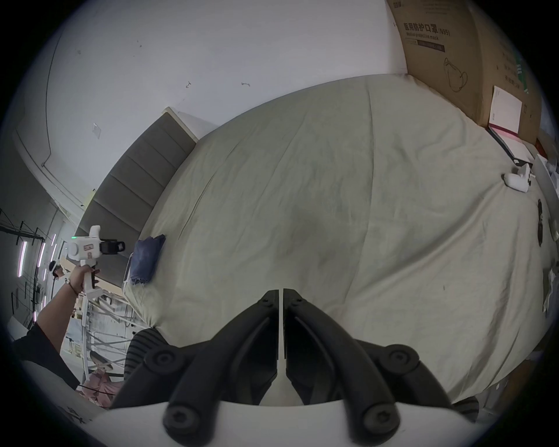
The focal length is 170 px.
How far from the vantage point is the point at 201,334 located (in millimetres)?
249

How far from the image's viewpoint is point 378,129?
0.31 m

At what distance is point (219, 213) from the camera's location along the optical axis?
0.40m

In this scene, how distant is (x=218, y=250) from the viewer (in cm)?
33.4

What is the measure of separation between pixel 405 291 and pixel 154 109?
1643mm

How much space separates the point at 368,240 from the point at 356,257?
0.03 meters

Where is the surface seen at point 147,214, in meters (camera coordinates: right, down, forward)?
(-0.753, -0.054, 0.744)

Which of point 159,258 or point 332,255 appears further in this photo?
point 159,258

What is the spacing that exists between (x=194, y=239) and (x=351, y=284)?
0.38 m

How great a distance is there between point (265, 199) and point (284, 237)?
11.1 cm

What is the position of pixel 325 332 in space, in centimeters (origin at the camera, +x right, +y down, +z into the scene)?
(2.0, 4.8, 6.1)

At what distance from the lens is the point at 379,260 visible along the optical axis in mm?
191

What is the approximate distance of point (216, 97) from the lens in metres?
0.81

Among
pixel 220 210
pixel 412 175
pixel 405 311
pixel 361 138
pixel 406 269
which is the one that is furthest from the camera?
pixel 220 210

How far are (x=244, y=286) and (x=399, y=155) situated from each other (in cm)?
38.2

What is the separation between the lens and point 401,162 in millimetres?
243

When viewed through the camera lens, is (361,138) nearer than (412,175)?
No

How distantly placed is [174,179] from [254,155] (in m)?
0.65

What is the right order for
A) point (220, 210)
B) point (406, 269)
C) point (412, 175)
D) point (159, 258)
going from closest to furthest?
point (406, 269) → point (412, 175) → point (220, 210) → point (159, 258)

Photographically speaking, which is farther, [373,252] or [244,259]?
[244,259]

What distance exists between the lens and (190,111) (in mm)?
894

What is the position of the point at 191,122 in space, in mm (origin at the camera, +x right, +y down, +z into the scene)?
(-657, -759, 973)

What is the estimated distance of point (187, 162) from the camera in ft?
2.86
